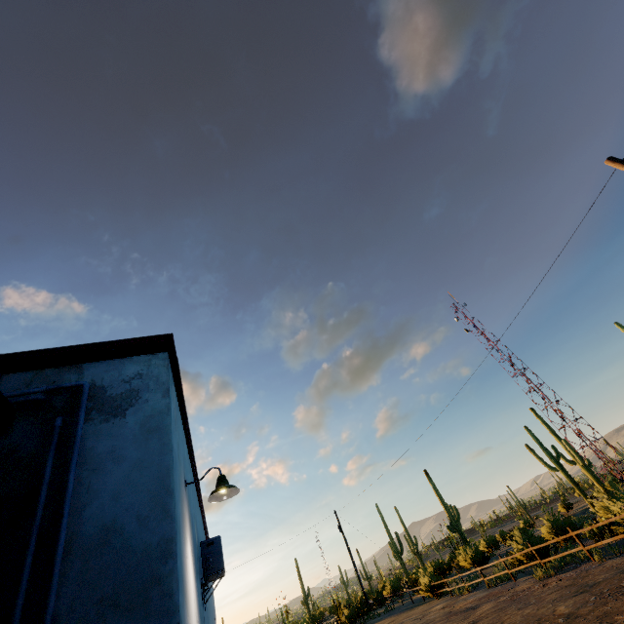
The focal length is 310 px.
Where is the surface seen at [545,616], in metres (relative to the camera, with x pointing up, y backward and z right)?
(-6.79, -6.95, 5.20)

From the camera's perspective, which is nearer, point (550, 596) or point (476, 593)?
point (550, 596)

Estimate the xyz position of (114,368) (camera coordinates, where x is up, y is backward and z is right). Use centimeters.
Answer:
(-71, -397, -252)

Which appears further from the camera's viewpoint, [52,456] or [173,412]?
[173,412]

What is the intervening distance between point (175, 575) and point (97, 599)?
568 millimetres

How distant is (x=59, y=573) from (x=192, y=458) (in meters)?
4.25

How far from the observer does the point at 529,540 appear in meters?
15.2

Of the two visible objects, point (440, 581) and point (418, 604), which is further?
point (418, 604)

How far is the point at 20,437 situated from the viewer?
3211 millimetres

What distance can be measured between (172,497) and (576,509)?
79748 millimetres

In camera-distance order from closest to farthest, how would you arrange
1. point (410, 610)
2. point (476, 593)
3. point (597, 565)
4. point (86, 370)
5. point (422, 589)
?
point (86, 370) → point (597, 565) → point (476, 593) → point (410, 610) → point (422, 589)

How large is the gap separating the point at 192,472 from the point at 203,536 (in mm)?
3291

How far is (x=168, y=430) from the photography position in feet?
11.5

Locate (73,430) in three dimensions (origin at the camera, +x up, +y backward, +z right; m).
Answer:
(-1.27, -3.35, -2.56)

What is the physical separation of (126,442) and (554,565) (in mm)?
18591

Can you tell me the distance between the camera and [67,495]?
2812 millimetres

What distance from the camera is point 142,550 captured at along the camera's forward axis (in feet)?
8.93

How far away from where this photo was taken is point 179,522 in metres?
3.30

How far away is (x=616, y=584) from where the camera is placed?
7.02m

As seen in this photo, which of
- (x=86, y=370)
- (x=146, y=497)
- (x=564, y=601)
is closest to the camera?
(x=146, y=497)

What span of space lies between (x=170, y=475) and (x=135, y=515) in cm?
41

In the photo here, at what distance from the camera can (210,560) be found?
5.69 meters

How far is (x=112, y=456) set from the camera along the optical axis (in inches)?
127
